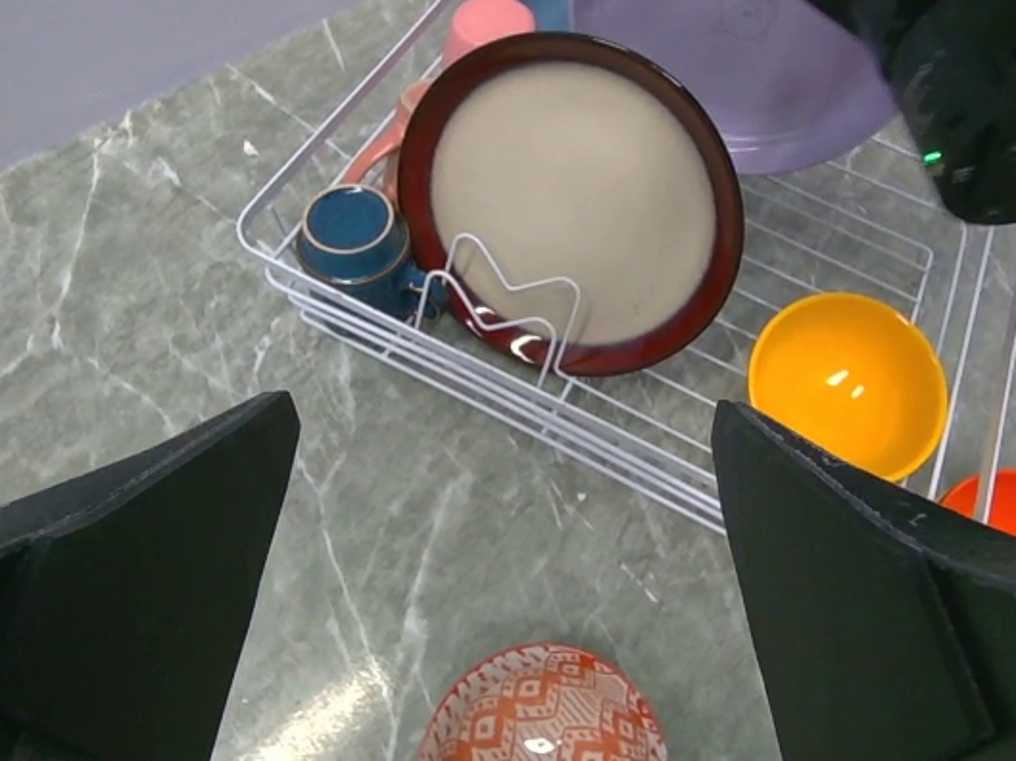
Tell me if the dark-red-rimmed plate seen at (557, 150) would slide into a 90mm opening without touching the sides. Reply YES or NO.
NO
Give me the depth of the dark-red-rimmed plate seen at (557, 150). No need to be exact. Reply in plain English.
It's roughly 426mm from the lens.
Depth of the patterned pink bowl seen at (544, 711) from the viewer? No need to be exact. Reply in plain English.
The camera is 387mm from the patterned pink bowl seen at (544, 711).
